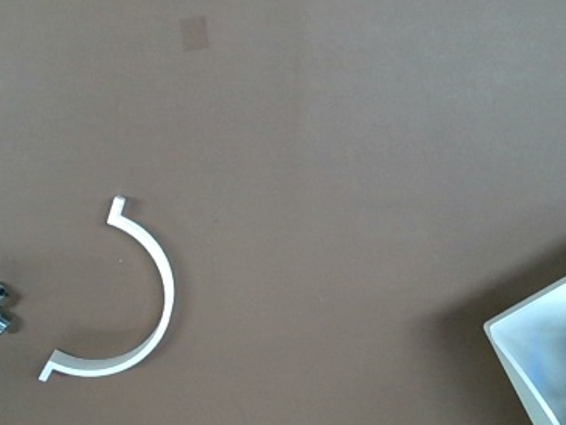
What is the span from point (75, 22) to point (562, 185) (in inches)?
19.19

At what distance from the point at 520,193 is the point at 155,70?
36.8cm

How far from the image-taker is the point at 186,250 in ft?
1.893

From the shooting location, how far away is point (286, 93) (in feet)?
1.873

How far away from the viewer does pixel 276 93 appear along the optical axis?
570mm

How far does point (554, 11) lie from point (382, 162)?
0.208m

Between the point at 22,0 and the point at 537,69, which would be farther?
the point at 537,69

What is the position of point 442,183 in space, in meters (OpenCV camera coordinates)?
(0.152, -0.027, 0.599)

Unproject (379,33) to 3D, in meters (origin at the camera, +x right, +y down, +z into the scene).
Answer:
(0.087, -0.165, 0.575)

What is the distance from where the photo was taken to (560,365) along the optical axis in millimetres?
567

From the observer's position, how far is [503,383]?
632 mm

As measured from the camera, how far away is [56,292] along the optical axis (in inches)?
22.29

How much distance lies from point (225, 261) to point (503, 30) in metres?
0.337

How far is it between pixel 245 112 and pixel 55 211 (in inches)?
8.07

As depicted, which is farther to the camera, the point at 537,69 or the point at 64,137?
the point at 537,69

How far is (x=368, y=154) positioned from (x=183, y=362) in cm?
27.2

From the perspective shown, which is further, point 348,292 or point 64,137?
point 348,292

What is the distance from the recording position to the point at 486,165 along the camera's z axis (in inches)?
23.70

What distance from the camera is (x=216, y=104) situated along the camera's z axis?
56.4 cm

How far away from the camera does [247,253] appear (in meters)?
0.584

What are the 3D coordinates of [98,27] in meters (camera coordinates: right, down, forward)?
(-0.170, -0.170, 0.543)
